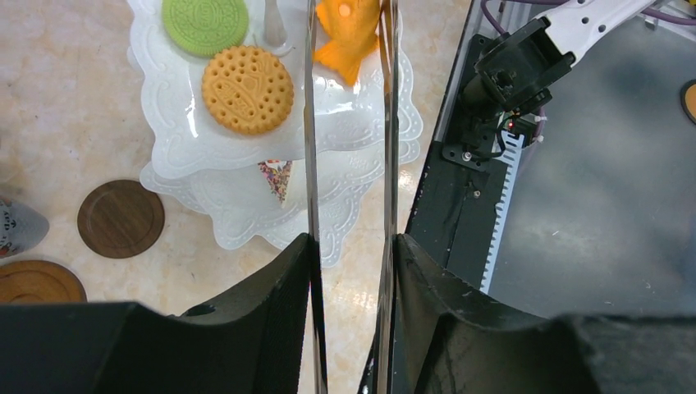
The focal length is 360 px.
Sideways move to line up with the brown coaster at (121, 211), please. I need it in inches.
10.5 inches left
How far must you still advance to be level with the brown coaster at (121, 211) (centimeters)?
16.6 centimeters
